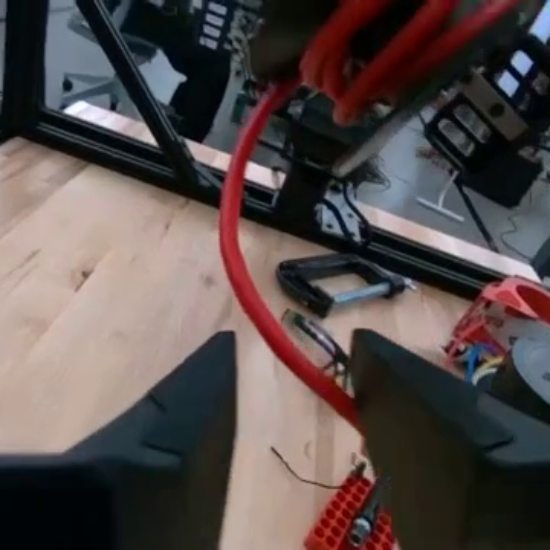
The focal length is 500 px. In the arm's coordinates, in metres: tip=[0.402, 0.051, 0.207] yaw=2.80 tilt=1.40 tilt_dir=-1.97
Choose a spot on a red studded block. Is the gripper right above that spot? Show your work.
Red studded block: at (330, 521)
Spot straight below the gripper: below the picture
Offset right in the picture ≈ 0.110 m
Offset up in the picture ≈ 0.097 m
Picture right, in the arm's axes = (cos(yaw), sin(yaw)) = (cos(2.80), sin(2.80)) = (-0.942, 0.335)
Picture up, in the arm's axes = (-sin(yaw), cos(yaw)) = (-0.335, -0.942)
Move = offset right × picture right + offset up × picture up = 0.110 × (-0.942, 0.335) + 0.097 × (-0.335, -0.942) = (-0.136, -0.055) m
Target = tip + move = (0.402, 0.051) + (-0.136, -0.055) = (0.266, -0.004) m
Length of the move = √((-0.136)² + (-0.055)²) = 0.147 m
Lined up (within 0.02 m)? 0.147 ≥ 0.02, so no
